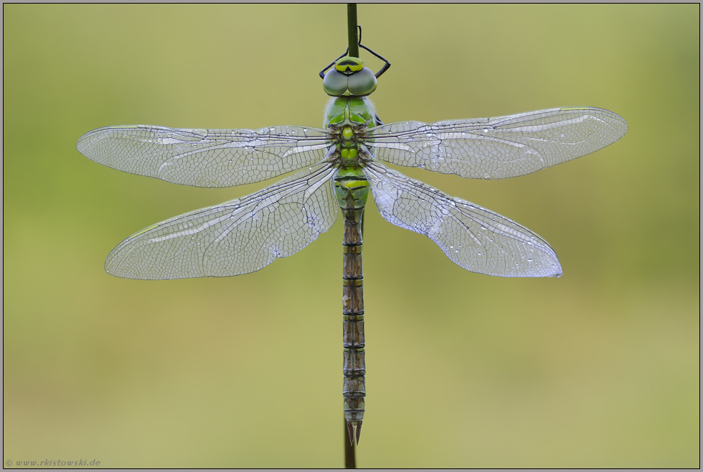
Range to the dragonfly located at (343,191) (centimeters)? Answer: approx. 12.3 cm
How long does the dragonfly located at (343,191) measure from end to end (centimeters)? Answer: approx. 10.4 cm
